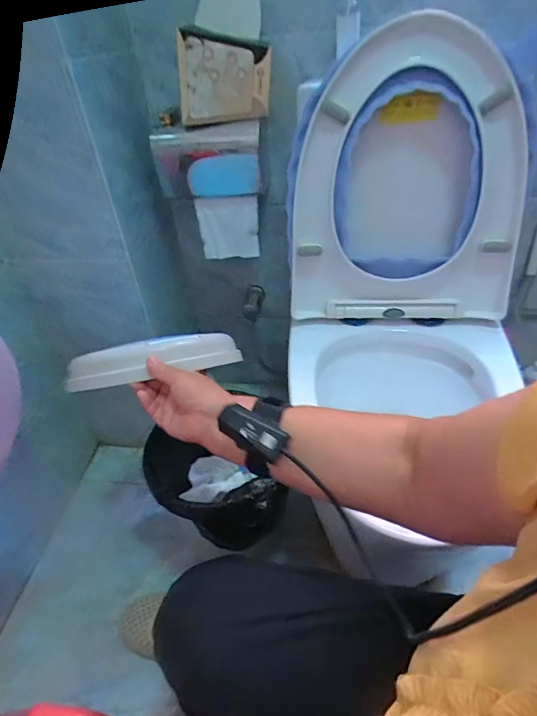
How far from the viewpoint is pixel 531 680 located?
0.175 m

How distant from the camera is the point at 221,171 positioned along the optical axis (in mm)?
929

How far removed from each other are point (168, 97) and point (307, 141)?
1.163 ft

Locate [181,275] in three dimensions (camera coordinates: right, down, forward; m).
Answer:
(-0.221, -0.210, 1.066)

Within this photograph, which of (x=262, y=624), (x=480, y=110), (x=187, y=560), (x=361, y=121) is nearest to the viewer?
(x=262, y=624)

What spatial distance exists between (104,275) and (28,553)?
58.9cm

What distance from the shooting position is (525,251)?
91.3 centimetres

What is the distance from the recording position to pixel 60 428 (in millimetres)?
1028

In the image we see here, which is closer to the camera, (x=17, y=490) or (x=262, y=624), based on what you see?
(x=262, y=624)

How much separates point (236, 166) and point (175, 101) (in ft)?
0.540

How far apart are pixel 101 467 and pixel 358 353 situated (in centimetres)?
73.2

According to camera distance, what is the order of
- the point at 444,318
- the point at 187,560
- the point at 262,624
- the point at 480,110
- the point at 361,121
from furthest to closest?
the point at 187,560
the point at 444,318
the point at 361,121
the point at 480,110
the point at 262,624

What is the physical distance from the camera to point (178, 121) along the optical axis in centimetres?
81.8

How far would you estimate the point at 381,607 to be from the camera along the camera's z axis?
0.365 m

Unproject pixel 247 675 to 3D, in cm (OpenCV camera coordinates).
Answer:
(-1.8, 28.2, 37.2)

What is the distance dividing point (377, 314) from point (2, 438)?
26.25 inches

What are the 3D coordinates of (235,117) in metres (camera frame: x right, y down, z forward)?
(-0.061, -0.451, 0.785)

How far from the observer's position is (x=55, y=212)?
0.738 meters

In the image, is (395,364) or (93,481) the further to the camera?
(93,481)

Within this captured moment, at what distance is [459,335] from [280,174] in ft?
1.655

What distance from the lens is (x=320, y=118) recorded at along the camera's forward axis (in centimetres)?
66.7

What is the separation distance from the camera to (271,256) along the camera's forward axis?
3.480ft
